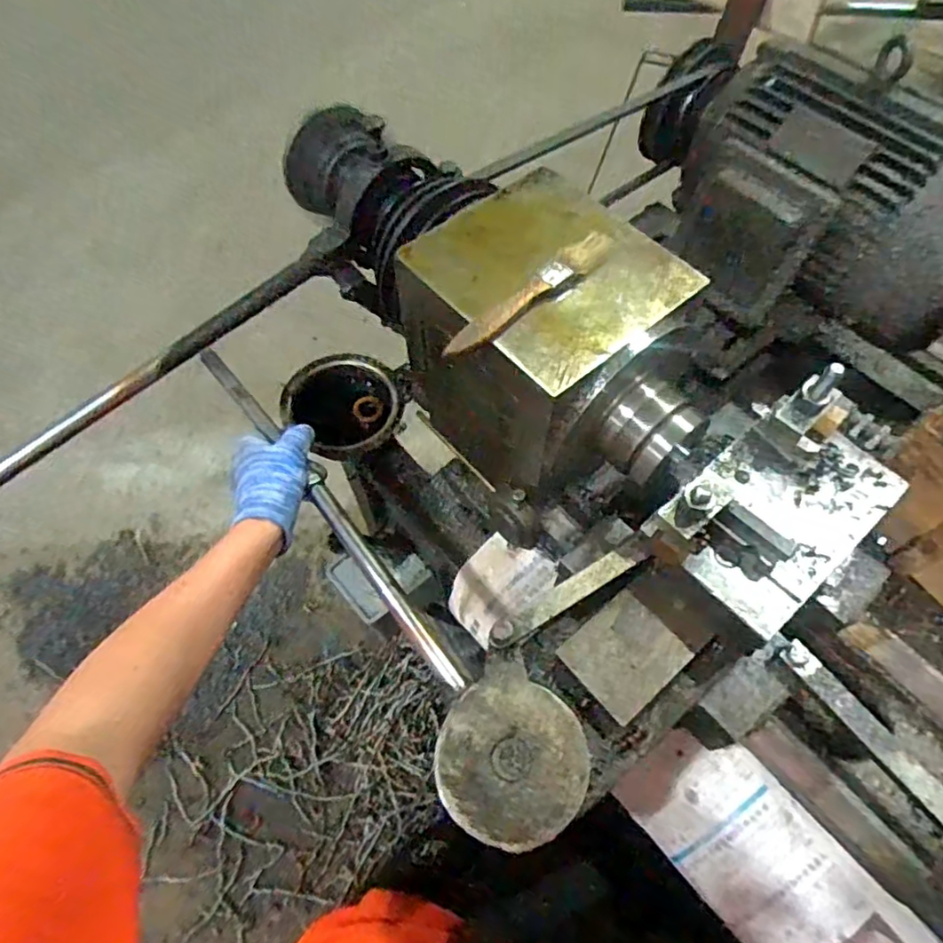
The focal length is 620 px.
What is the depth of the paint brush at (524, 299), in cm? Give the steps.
Edges: (442, 356), (610, 236)
True size parallel to the image plane ≈ 14.0 cm
Apparent size = √((610 − 442)² + (356 − 236)²) = 206 px
Distance from the camera = focal length × true size / apparent size = 620 × 14.0 / 206 = 42.1 cm
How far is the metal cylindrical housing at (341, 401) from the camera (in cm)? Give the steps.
Edges: (279, 407), (403, 407)
True size parallel to the image plane ≈ 14.2 cm
Apparent size = 403 − 279 = 124 px
Distance from the camera = focal length × true size / apparent size = 620 × 14.2 / 124 = 71.0 cm
